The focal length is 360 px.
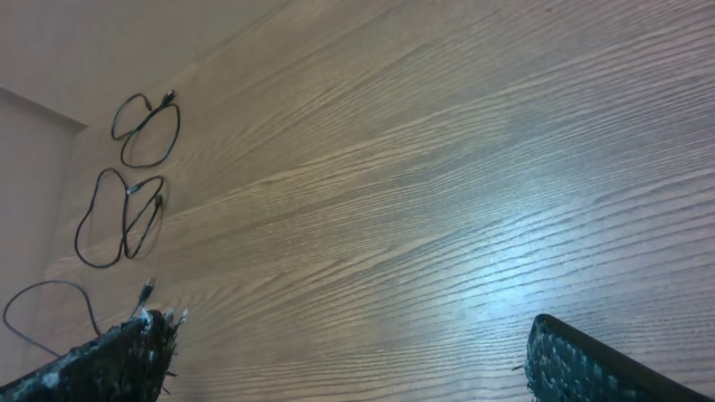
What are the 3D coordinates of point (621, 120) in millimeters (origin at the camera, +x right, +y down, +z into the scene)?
(280, -83, 375)

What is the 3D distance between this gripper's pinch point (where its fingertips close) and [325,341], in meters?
0.400

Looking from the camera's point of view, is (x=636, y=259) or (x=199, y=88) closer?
(x=636, y=259)

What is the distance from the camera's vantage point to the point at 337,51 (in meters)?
0.610

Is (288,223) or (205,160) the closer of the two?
(288,223)

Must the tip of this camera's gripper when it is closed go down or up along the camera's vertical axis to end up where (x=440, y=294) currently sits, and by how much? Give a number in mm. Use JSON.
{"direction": "down", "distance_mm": 74}

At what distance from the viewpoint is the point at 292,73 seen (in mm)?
652

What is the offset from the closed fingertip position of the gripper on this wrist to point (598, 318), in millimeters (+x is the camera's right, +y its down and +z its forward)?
(229, 77, 242)

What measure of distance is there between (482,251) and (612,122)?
193 mm

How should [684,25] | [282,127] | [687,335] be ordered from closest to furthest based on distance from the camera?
[687,335] → [684,25] → [282,127]

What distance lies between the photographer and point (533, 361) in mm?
94

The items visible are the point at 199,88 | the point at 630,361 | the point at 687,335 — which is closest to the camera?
the point at 630,361

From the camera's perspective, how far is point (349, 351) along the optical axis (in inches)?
17.54

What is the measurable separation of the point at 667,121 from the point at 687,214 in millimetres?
96

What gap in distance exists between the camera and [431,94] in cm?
49.7

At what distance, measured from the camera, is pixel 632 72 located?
384mm

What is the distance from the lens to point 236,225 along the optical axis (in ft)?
1.982

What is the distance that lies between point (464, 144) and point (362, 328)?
0.261 metres

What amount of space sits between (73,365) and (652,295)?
16.32 inches

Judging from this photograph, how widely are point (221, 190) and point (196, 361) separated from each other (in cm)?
28.2

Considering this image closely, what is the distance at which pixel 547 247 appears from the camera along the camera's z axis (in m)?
0.374

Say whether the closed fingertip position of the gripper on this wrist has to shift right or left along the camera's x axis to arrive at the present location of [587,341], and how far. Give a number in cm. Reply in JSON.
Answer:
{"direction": "right", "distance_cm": 5.0}

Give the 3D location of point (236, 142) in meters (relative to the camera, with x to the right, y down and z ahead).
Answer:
(-0.218, -0.105, 0.668)

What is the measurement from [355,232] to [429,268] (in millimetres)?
113

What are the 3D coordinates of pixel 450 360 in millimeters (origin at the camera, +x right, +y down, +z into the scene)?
(104, 173, 388)

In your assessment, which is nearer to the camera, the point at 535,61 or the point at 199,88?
the point at 535,61

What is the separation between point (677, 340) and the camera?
30.7 cm
